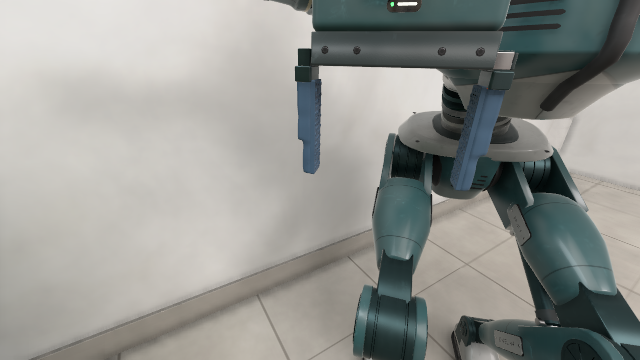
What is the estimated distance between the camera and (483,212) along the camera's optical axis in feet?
4.85

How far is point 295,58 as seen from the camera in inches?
27.91

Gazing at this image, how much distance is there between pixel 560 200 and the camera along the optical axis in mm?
476

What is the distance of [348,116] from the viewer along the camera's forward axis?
87.2cm

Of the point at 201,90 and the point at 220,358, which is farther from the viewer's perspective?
the point at 220,358

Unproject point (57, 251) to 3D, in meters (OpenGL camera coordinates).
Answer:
(-0.585, -0.159, -0.585)

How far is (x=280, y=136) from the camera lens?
30.26 inches

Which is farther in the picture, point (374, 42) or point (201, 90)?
point (201, 90)

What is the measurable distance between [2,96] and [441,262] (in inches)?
52.63

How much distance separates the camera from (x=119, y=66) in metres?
0.53

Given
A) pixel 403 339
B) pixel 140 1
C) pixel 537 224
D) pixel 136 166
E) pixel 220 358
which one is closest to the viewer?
pixel 403 339

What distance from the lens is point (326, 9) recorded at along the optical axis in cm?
16.0

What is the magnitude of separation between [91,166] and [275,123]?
0.43m

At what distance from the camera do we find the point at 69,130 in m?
0.52

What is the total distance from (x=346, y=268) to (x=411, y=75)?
777 millimetres

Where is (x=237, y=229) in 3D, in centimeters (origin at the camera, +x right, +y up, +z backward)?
(-25.3, -15.2, -80.6)

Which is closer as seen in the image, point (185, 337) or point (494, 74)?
point (494, 74)

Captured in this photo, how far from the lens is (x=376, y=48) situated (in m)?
0.16

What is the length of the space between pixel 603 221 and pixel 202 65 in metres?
2.03

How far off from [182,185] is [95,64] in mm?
301

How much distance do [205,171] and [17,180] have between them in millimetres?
340

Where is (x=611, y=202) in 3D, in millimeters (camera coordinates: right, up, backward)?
(1793, -138, -1614)

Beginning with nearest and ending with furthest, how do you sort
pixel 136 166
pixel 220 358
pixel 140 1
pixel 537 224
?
pixel 537 224, pixel 140 1, pixel 136 166, pixel 220 358
